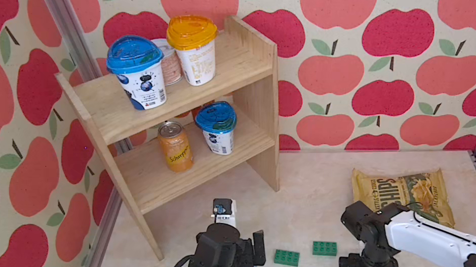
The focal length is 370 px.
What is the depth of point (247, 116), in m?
1.021
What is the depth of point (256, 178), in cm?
117.0
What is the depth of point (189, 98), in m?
0.736
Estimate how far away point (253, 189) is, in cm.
114.3
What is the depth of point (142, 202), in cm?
84.1
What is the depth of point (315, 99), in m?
1.125
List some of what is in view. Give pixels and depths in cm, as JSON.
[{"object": "wooden two-tier shelf", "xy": [247, 83], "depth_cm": 79.2}, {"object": "orange lid yogurt cup", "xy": [198, 66], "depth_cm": 72.2}, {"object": "orange soda can", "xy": [174, 143], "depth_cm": 81.8}, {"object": "pink yogurt cup behind", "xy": [174, 76], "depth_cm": 76.0}]
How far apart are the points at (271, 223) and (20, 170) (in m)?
0.603
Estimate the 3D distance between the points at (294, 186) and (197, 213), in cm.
30.6
